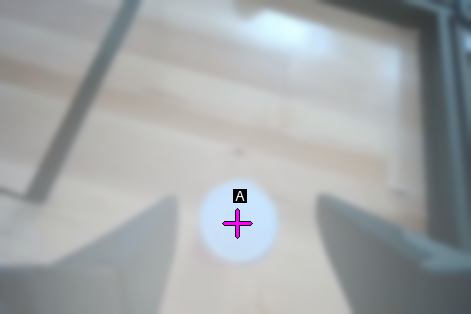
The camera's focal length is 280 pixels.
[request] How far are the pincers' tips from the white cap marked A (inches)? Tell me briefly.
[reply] Distance is 0.7 inches.
